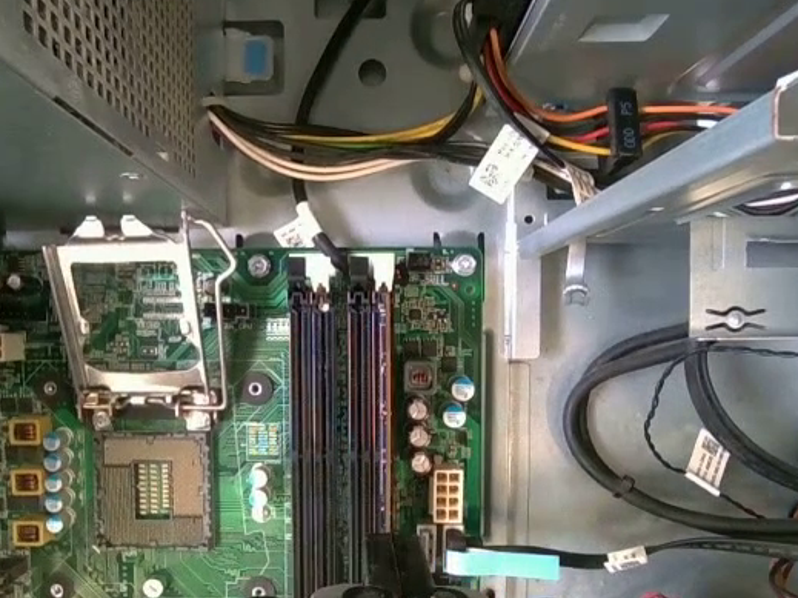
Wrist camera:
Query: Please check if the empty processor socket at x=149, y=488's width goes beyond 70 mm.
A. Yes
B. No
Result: B
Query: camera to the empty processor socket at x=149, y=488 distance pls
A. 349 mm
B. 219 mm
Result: B
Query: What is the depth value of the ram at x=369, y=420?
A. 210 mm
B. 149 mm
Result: A
